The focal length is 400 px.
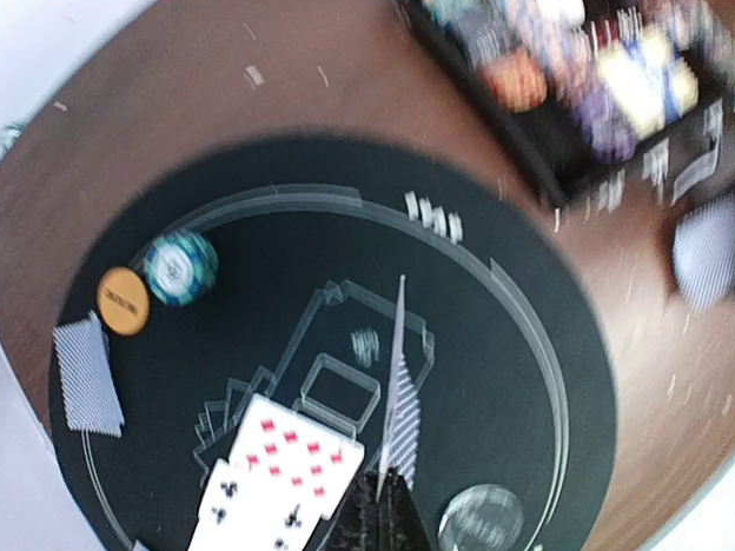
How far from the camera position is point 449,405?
10.01 inches

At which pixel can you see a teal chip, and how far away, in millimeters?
[181, 265], 225 millimeters

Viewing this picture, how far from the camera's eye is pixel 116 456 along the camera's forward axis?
0.864ft

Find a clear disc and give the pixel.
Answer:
(482,520)

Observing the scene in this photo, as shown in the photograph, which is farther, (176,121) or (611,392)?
(176,121)

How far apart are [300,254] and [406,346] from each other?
0.09 meters

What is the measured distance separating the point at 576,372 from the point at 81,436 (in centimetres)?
40.7

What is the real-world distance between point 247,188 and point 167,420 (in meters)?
0.18

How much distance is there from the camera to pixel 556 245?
0.849 feet

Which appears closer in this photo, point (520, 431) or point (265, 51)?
point (520, 431)

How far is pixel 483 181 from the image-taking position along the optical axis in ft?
0.86

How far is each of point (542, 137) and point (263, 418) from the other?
0.926 ft

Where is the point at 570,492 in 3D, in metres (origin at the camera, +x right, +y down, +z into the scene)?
(0.157, 0.167, 0.246)

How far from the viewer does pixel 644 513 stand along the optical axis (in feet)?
0.80

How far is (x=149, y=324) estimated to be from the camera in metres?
0.27

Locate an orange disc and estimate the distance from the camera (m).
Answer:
[121,301], 0.265 m

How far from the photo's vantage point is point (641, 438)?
0.25 metres

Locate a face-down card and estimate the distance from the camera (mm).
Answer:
[87, 372], 259 mm

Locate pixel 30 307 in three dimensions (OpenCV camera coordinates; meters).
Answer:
(-0.314, 0.027, 0.276)

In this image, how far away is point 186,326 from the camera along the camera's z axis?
10.43 inches
